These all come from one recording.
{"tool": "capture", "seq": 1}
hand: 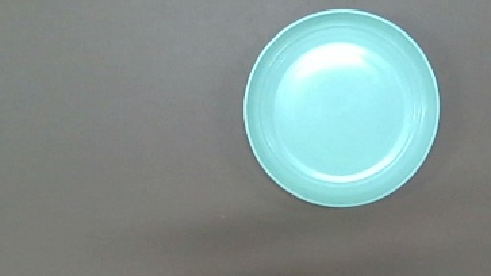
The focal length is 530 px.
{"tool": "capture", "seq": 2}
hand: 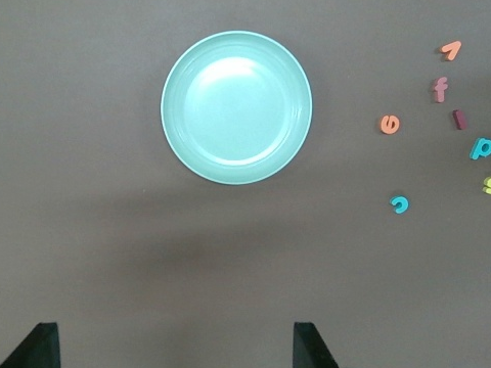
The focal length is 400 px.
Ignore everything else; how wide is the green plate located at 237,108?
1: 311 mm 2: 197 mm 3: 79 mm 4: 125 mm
2
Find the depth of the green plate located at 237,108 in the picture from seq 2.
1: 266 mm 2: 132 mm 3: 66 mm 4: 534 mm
4
